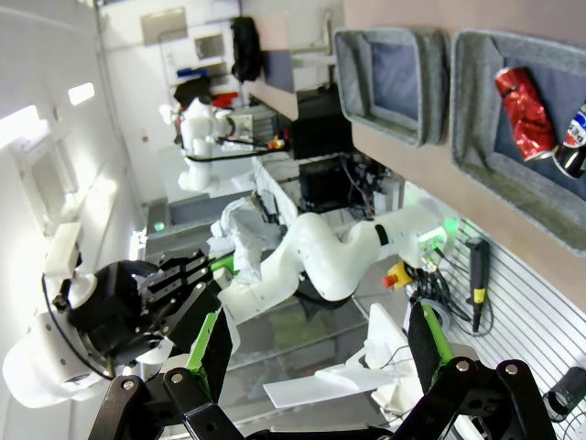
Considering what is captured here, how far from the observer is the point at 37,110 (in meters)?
2.249

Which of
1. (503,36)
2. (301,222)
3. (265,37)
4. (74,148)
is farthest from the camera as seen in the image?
(74,148)

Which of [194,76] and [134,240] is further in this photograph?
[194,76]

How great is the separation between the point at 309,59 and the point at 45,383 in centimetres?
175.3

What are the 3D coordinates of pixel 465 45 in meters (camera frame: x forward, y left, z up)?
(0.383, -0.248, 0.261)

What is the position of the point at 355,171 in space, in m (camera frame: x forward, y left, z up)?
(2.853, -0.557, 0.492)

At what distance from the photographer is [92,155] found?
3631 mm

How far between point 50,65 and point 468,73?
3822 millimetres

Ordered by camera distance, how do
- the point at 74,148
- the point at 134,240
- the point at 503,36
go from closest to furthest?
the point at 503,36
the point at 74,148
the point at 134,240

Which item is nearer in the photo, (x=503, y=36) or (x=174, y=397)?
(x=174, y=397)

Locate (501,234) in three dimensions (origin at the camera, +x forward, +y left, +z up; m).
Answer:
(0.501, -0.361, -0.009)

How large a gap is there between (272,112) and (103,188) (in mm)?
2845

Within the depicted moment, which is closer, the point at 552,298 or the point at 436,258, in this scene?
the point at 552,298

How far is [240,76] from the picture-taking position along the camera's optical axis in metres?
2.039

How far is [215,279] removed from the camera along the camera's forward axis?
0.288 m

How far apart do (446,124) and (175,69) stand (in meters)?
5.792

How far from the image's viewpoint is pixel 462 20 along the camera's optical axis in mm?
424

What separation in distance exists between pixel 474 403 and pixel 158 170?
6.421 metres

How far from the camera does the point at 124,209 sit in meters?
4.598

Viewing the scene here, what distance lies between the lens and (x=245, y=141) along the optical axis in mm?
1988

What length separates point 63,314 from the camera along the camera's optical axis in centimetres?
24.8

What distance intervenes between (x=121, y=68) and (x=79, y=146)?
2485mm

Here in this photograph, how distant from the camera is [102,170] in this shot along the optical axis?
390.0cm
